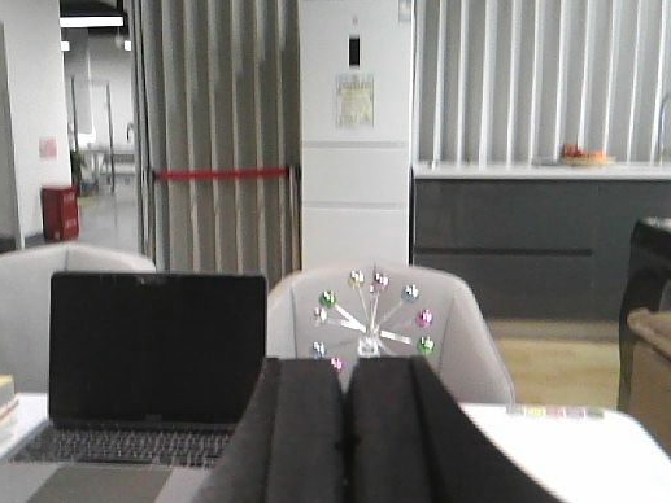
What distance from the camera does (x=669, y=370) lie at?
4.972ft

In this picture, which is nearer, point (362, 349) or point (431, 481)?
point (431, 481)

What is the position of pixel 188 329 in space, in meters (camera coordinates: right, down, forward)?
(-0.198, 0.106, 0.866)

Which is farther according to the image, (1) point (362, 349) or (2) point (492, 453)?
(1) point (362, 349)

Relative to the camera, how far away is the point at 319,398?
0.105 m

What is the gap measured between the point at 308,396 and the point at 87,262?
1.271m

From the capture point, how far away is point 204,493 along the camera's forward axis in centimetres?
8.2

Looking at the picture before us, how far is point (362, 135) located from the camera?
10.701 feet

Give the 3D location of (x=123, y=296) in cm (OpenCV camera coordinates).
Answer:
(-28.6, 6.0, 87.0)

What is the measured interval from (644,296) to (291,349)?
4.707 ft

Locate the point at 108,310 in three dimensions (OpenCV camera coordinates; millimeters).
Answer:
(-308, 80, 872)

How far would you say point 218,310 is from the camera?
2.828 feet

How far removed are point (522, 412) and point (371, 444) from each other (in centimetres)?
88.7

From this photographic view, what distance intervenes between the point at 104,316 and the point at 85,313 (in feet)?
0.090

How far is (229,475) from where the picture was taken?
8.6 cm

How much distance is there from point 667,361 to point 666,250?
1.901 ft

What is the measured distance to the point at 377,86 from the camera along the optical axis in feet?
10.472

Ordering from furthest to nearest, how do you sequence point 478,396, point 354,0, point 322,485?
point 354,0, point 478,396, point 322,485

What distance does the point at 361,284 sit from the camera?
2.772 ft

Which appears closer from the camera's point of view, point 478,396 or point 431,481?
point 431,481

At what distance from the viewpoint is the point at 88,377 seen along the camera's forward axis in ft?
2.888

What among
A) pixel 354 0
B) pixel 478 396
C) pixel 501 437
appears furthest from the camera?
pixel 354 0

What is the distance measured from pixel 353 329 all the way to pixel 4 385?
0.469 meters
